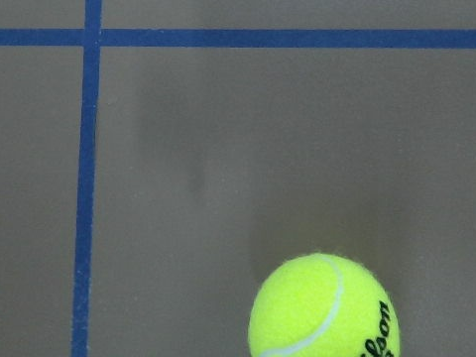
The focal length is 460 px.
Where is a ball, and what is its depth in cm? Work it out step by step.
Location: (320, 306)
Endpoints: (254, 304), (392, 304)
Span in pixels = 392 − 254 = 138 px
Physical span ≈ 5.8 cm
Depth = focal length × physical span ÷ span in pixels = 460 × 5.8 ÷ 138 = 19.3 cm
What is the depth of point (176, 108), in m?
0.239
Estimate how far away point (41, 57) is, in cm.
24.6
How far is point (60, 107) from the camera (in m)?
0.244
